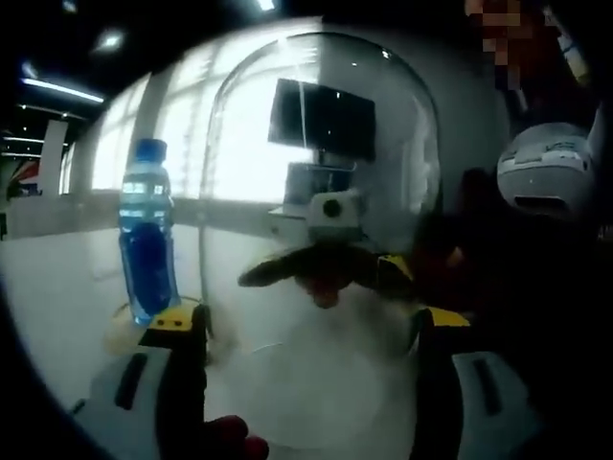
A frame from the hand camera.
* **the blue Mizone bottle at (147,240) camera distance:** 0.148 meters
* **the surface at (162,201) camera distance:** 0.160 meters
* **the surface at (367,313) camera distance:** 0.304 meters
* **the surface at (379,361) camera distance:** 0.189 meters
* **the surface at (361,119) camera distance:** 1.030 meters
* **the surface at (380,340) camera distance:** 0.231 meters
